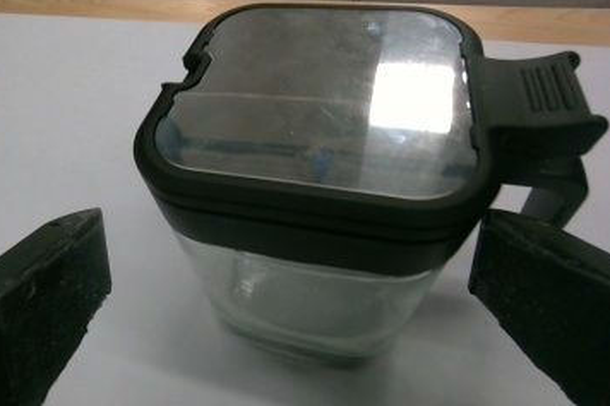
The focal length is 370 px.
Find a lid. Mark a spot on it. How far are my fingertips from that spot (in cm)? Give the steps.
Where the fingertips would meet: at (287, 228), depth ≈ 11.2 cm
Lid: at (326, 103), depth ≈ 8.3 cm
Forward = object depth − fingertip depth = 8.3 − 11.2 = -2.9 cm
Right of the fingertips ≈ 0.6 cm
Down from the fingertips ≈ -3.0 cm
Distance = √(forward² + right² + down²) = √((-2.9)² + 0.6² + (-3.0)²) = 4.2 cm
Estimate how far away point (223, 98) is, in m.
0.09
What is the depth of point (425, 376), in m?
0.12
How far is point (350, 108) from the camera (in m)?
0.08
